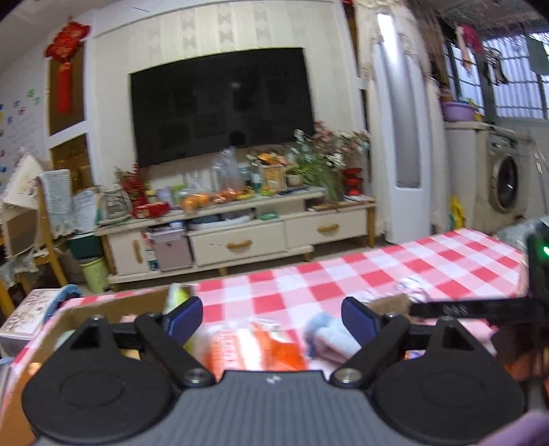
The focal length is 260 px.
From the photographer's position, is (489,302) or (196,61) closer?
(489,302)

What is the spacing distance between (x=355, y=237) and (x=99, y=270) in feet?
5.218

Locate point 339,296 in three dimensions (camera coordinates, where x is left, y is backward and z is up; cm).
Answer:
(-10.8, -40.5, -9.3)

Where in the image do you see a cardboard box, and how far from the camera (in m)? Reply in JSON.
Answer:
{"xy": [114, 303], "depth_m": 0.278}

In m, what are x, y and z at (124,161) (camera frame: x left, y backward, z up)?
(0.932, -1.345, 0.489)

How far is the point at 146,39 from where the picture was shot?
112.8 centimetres

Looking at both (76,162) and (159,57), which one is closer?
(159,57)

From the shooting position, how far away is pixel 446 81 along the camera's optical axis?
1.332 meters

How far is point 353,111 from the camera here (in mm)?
1459

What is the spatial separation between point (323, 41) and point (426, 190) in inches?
45.47

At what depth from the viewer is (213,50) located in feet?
4.060

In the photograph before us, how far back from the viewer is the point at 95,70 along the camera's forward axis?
111.8 cm

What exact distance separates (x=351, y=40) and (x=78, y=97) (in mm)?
1891

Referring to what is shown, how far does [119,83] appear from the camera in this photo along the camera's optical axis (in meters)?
1.188

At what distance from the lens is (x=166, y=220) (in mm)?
1235

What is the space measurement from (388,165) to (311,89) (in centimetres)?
66.9

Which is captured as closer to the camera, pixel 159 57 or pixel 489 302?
pixel 489 302

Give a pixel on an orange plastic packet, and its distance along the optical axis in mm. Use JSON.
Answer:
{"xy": [254, 346], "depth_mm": 222}

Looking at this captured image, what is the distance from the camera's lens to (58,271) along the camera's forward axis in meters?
1.077
